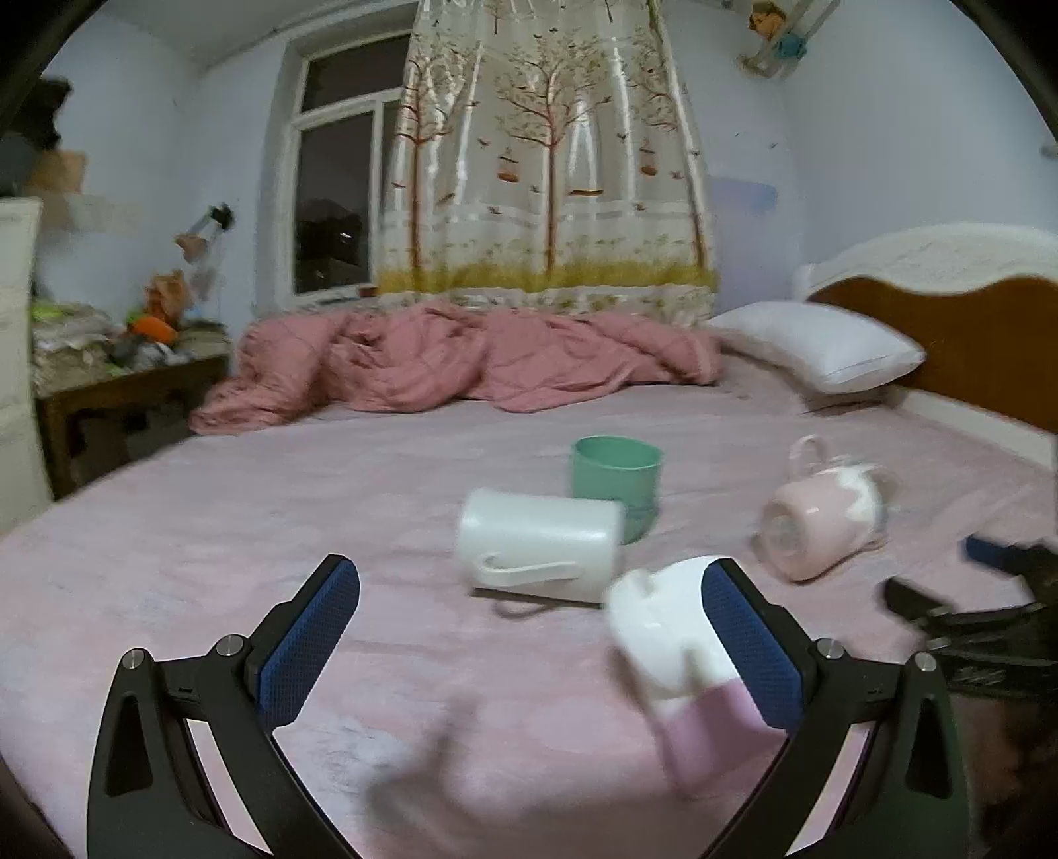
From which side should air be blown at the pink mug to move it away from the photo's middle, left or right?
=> left
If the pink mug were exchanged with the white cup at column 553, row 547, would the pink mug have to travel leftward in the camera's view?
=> yes
